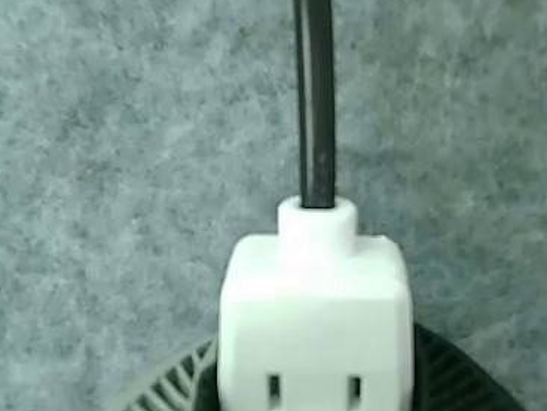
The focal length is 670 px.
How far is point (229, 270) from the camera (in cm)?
10.4
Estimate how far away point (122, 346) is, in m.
0.14
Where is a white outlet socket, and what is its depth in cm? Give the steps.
Location: (315, 306)
Edge pixels: (217, 367), (412, 367)
Span in pixels = 412 - 217 = 195 px
Actual span ≈ 3.0 cm
Depth = focal length · actual span / span in pixels = 670 · 3.0 / 195 = 10.3 cm
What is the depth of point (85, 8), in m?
0.13
